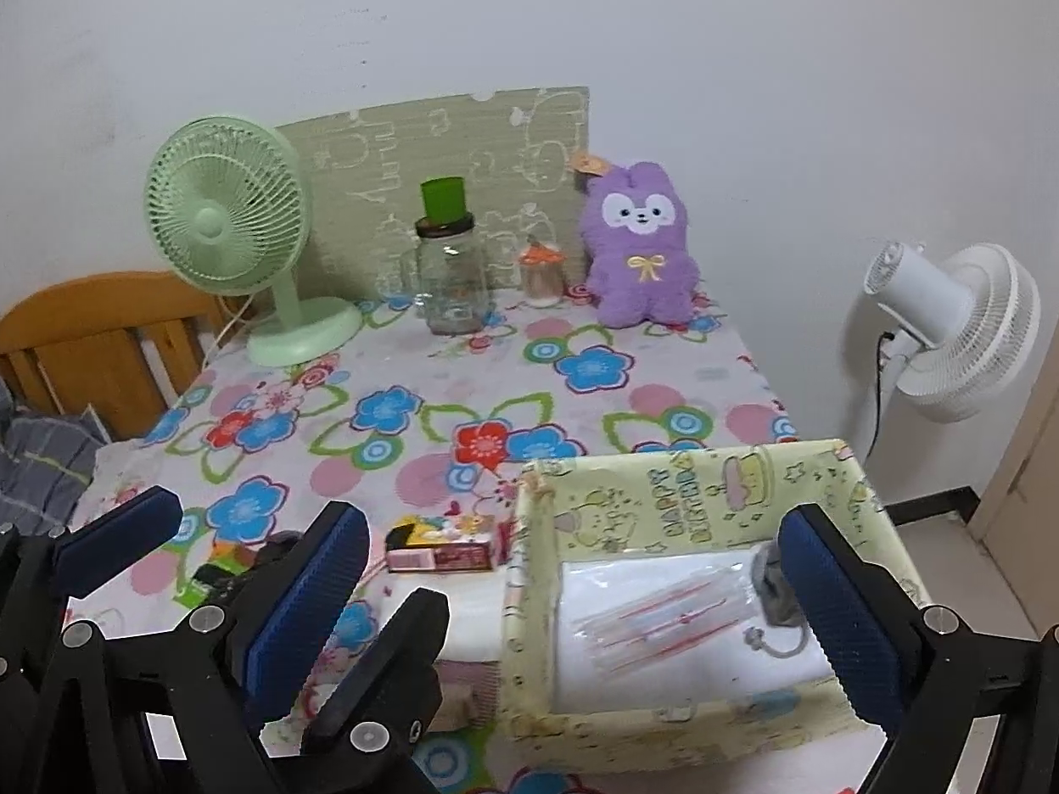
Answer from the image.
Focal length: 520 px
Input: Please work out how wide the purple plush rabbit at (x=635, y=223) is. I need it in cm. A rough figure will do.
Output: approximately 12 centimeters
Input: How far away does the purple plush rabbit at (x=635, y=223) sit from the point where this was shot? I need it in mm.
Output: approximately 612 millimeters
